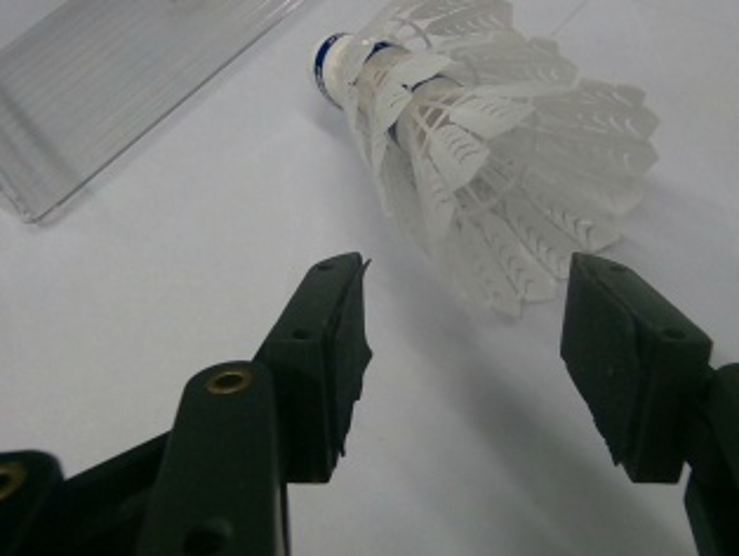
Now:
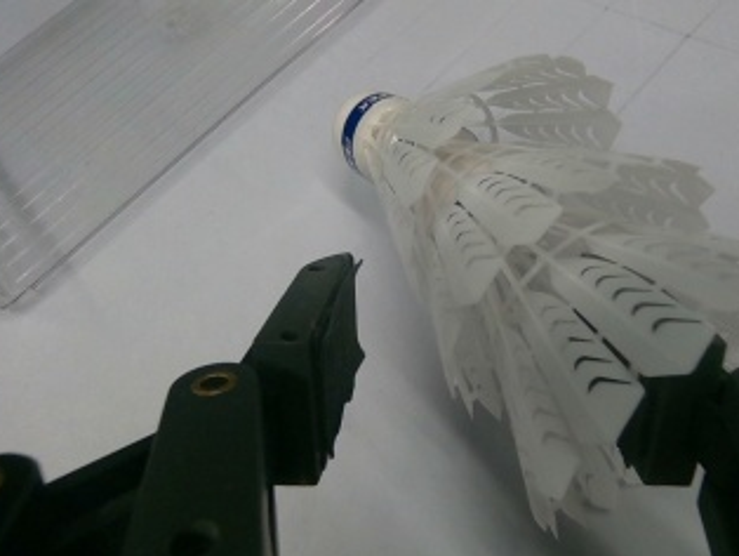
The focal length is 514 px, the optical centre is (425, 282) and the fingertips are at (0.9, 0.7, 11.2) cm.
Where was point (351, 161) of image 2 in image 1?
[322, 86]
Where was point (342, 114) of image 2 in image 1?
[314, 48]
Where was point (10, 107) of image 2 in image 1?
[34, 71]
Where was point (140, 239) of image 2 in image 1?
[149, 164]
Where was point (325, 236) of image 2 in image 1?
[305, 155]
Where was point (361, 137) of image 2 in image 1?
[329, 65]
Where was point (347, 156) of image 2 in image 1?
[318, 83]
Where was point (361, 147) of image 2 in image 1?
[329, 73]
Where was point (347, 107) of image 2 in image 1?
[317, 43]
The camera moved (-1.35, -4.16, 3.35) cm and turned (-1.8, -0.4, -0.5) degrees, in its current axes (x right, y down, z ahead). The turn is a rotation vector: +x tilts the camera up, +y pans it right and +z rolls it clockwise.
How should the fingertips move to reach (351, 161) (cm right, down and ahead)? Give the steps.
Match in image 1: (322, 86)
Lens distortion: small
Corrected for the turn = (322, 86) rotated by (1.8, 0.4, 0.5) degrees = (326, 67)
Parallax in y = 67 - 161 = -94 px
Pixels from centre = 67 - 282 = -215 px
Depth = (focal length * move down - pixels from centre * move ahead) / parallax = (514 * (-4.16) - (-215) * 3.35) / (-94) = (-2138.24 - (-720.25)) / (-94) = -1417.99 / (-94) = 15.1 cm
Right of the camera = (x - centre x) * depth / focal length = (351 - 425) * 15.1 / 514 = -2.2 cm
Down from the camera = (y - centre y) * depth / focal length = (161 - 282) * 15.1 / 514 = -3.6 cm
Offset = (right, down, depth) - fingertips = (-2.2, -3.6, 15.1) - (0.9, 0.7, 11.2) = (-3.1, -4.3, 3.9) cm
Between the fingers? no
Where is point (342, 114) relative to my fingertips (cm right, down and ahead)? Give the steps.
Match in image 1: (314, 48)
Lens distortion: small
Corrected for the turn = (314, 48) rotated by (1.8, 0.4, 0.5) degrees = (318, 28)
Parallax in y = 28 - 114 = -86 px
Pixels from centre = 28 - 282 = -254 px
Depth = (focal length * move down - pixels from centre * move ahead) / parallax = (514 * (-4.16) - (-254) * 3.35) / (-86) = (-2138.24 - (-850.9)) / (-86) = -1287.34 / (-86) = 15.0 cm
Right of the camera = (x - centre x) * depth / focal length = (342 - 425) * 15.0 / 514 = -2.4 cm
Down from the camera = (y - centre y) * depth / focal length = (114 - 282) * 15.0 / 514 = -4.9 cm
Offset = (right, down, depth) - fingertips = (-2.4, -4.9, 15.0) - (0.9, 0.7, 11.2) = (-3.3, -5.6, 3.8) cm
Between the fingers? no
